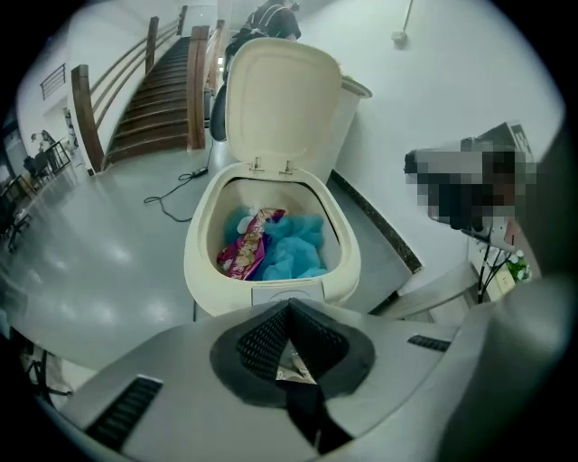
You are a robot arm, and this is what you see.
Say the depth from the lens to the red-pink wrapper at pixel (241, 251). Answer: In this image, the depth of the red-pink wrapper at pixel (241, 251) is roughly 25.6 cm.
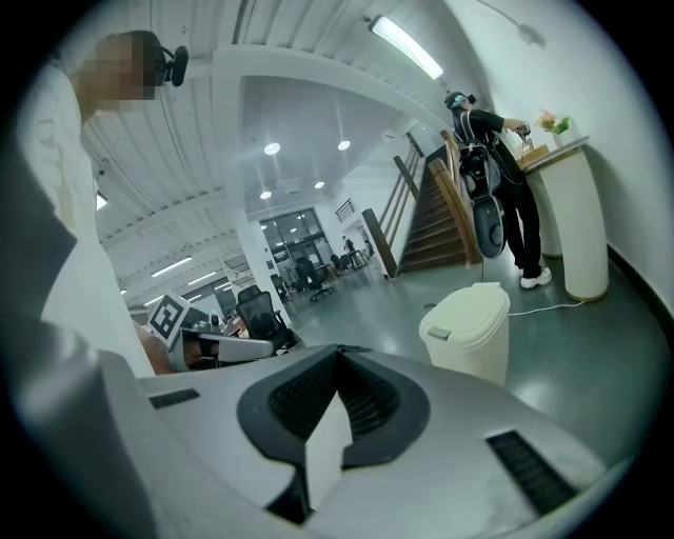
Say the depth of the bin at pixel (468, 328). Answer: In this image, the depth of the bin at pixel (468, 328) is roughly 31.0 cm.
